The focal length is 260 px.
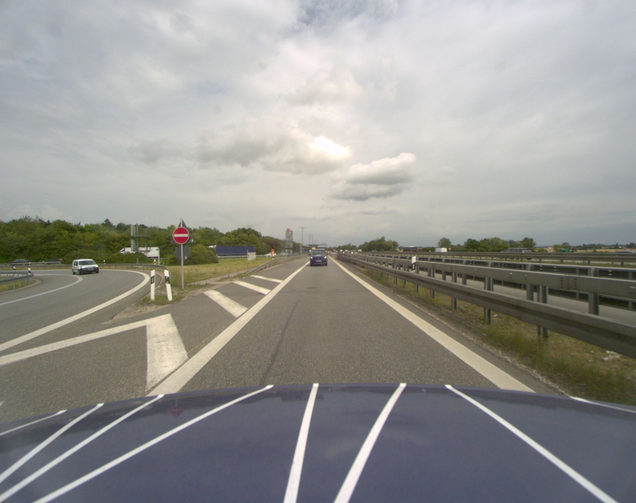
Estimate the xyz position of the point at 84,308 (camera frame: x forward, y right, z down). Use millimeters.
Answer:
(8704, -7969, 1945)

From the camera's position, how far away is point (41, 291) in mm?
15579

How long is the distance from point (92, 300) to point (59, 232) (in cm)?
8473

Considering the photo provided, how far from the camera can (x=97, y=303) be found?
31.2ft

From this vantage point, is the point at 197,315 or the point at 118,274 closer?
the point at 197,315

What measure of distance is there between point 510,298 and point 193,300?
10.9 m

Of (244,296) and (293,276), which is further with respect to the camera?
(293,276)

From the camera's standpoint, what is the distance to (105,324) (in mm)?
6333

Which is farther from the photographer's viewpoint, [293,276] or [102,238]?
[102,238]

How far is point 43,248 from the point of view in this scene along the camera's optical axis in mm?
64105

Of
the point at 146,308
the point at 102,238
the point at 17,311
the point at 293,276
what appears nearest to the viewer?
the point at 146,308

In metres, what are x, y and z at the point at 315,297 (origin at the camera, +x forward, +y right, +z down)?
(9.15, -0.09, 1.64)

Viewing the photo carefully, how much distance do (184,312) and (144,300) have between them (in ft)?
12.4

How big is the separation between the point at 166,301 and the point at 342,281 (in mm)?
8191

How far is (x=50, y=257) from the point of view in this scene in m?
64.8

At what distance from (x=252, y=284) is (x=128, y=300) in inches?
205

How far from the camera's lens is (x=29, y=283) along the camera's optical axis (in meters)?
22.2

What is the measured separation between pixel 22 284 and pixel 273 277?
23.2m

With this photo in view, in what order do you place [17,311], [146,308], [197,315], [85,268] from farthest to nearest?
[85,268], [17,311], [146,308], [197,315]

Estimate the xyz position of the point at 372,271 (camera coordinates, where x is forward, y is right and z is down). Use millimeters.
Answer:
(17486, 3649, 1349)

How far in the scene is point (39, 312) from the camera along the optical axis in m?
8.60

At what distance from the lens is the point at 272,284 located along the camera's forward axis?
13080 millimetres

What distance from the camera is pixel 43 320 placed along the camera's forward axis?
23.7 ft
